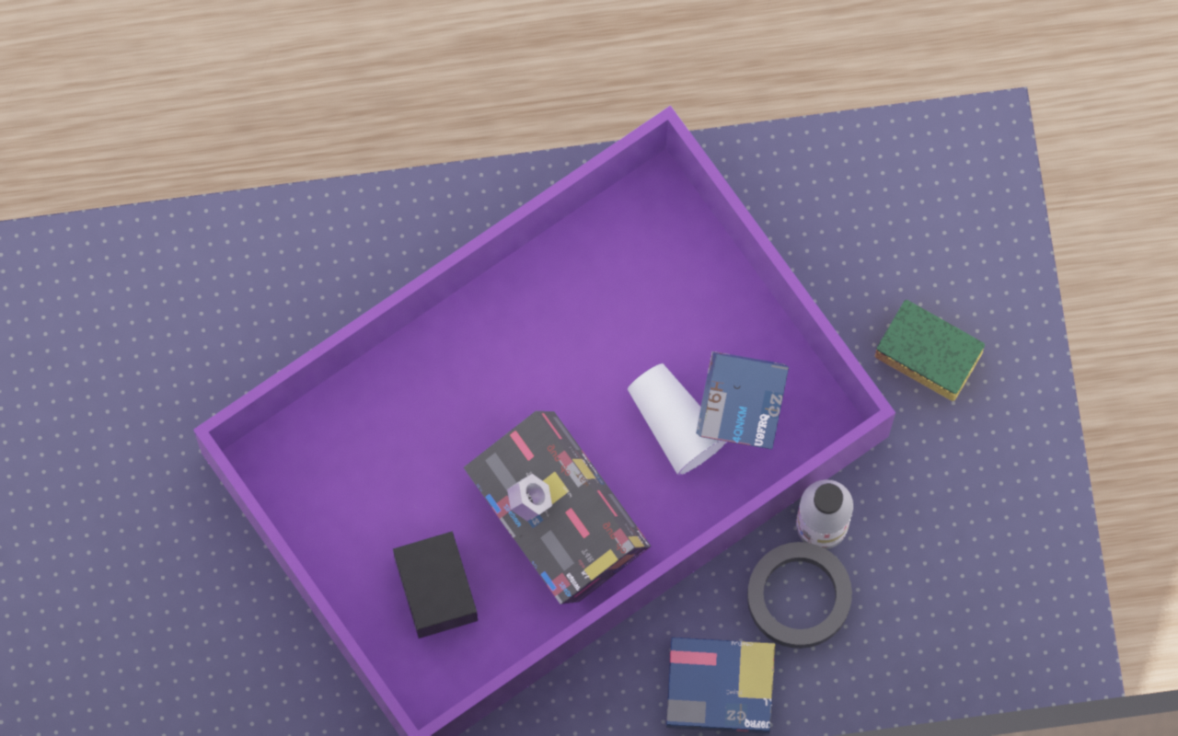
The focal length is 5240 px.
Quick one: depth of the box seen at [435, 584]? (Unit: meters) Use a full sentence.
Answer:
From the lens, the box seen at [435, 584] is about 5.40 m away.
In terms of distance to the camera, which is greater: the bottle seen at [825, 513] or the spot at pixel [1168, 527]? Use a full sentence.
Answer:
Measured from the camera, the farther of the bottle seen at [825, 513] and the spot at pixel [1168, 527] is the spot at pixel [1168, 527].
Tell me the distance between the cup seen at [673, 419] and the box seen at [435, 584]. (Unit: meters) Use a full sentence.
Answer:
Measured in 3D, the distance from the cup seen at [673, 419] to the box seen at [435, 584] is 0.30 m.
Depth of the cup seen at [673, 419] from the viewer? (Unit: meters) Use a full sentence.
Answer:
The image puts the cup seen at [673, 419] at a depth of 5.44 m.
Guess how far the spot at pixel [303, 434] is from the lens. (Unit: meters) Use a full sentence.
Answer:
The distance from the camera to the spot at pixel [303, 434] is 5.49 m.
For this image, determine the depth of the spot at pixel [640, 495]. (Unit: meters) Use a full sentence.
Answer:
The range from the camera to the spot at pixel [640, 495] is 5.48 m.
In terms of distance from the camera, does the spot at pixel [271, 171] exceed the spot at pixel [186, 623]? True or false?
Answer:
true
